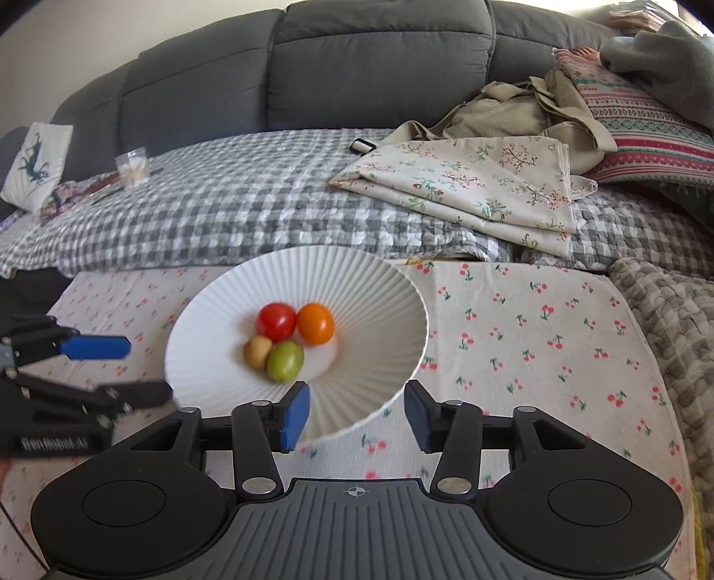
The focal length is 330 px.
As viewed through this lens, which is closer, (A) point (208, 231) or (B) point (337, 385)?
(B) point (337, 385)

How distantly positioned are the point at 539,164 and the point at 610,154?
0.431ft

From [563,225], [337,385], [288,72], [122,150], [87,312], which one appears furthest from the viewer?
[122,150]

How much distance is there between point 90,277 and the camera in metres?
0.418

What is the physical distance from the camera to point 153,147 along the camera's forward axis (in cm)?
80.8

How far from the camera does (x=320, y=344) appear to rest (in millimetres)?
270

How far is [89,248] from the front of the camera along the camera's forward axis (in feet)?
1.391

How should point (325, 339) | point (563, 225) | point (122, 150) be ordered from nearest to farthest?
point (325, 339) → point (563, 225) → point (122, 150)

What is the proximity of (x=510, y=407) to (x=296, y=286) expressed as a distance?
21.9 cm

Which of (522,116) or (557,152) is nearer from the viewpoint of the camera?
(557,152)

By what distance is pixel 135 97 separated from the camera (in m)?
0.763

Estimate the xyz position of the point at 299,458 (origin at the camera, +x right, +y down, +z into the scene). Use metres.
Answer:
(-0.040, 0.103, 0.210)

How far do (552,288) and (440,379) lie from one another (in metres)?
0.152

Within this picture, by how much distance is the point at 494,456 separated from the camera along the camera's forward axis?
191 millimetres

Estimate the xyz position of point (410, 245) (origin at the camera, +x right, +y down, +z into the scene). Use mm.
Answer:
(56, -68, 350)

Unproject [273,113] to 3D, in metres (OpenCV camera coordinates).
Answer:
(-0.223, -0.515, 0.755)

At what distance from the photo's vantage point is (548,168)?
383mm

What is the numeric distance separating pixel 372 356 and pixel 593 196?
1.271 ft

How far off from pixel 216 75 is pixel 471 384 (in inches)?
38.88

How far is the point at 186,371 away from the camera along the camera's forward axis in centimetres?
23.2

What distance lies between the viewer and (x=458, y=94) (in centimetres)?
62.0

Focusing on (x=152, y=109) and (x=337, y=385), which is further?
(x=152, y=109)

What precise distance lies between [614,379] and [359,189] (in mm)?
337
